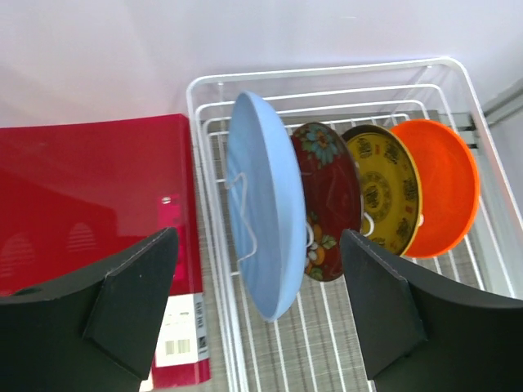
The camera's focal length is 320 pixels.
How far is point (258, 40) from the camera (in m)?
0.293
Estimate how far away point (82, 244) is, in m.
0.358
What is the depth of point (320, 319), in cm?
37.4
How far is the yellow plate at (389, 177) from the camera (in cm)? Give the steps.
Actual span ≈ 12.9 cm
Edge pixels: (372, 124), (405, 251)
Span in the image = √((405 - 372)² + (251 - 124)²) = 131 px
Distance from the camera = focal length × actual span / span in the image = 320 × 12.9 / 131 = 31.5 cm
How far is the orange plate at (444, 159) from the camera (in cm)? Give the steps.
Actual span ≈ 13.0 cm
Edge pixels: (431, 121), (447, 251)
Span in the image = √((447 - 431)² + (251 - 121)²) = 131 px
Distance from the camera = focal length × actual span / span in the image = 320 × 13.0 / 131 = 31.8 cm
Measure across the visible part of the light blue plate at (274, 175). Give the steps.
Actual span ≈ 16.4 cm
Edge pixels: (253, 94), (279, 316)
Span in the image = √((279 - 253)² + (316 - 94)²) = 224 px
